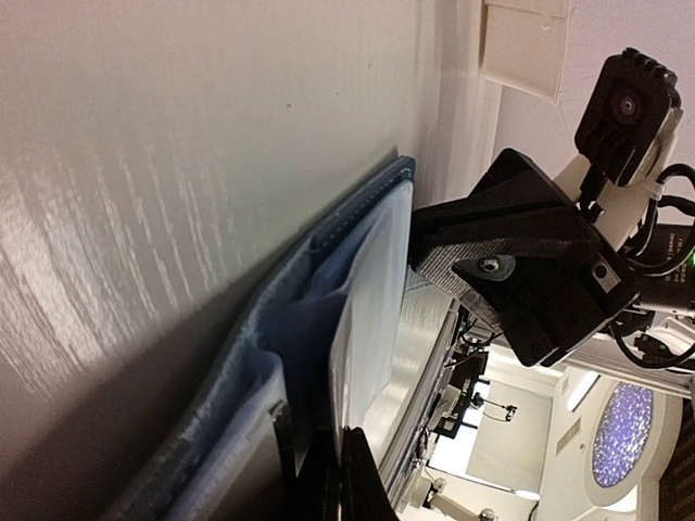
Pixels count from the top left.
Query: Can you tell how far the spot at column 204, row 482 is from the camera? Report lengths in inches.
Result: around 1.8 in
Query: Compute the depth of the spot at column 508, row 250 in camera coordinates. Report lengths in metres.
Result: around 0.130 m
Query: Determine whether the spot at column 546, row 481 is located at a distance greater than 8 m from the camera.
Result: no
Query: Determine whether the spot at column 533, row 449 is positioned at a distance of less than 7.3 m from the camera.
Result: yes
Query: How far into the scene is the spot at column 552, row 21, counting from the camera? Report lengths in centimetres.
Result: around 19.5 cm
